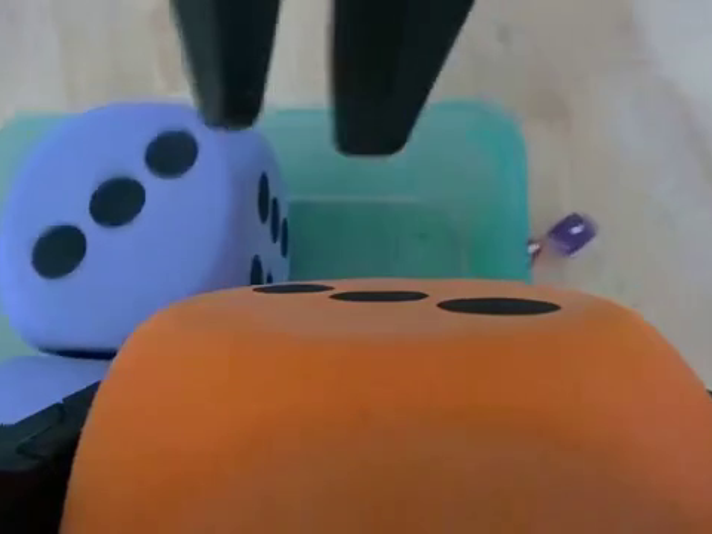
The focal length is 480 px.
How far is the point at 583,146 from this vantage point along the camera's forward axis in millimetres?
218

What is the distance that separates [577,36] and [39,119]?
0.264m

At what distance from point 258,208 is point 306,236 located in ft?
0.207

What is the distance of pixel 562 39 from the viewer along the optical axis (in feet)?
0.752

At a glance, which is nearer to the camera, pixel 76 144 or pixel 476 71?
pixel 76 144

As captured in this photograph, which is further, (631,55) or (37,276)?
(631,55)

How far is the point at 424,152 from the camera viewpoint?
0.221 meters

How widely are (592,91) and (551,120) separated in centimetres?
2.4

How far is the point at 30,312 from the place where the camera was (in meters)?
0.129

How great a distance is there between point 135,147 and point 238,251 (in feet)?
0.145

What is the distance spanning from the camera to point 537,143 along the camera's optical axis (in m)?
0.219

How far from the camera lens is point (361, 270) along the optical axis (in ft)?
0.690

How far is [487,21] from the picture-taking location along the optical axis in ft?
0.763

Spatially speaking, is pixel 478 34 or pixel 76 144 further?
pixel 478 34

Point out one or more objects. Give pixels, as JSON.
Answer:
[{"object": "orange die", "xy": [398, 416]}]

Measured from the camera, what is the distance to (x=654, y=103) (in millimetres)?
221

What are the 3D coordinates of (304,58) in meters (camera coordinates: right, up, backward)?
(-0.025, 0.101, -0.233)

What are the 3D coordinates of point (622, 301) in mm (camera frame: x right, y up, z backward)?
(109, -14, -203)
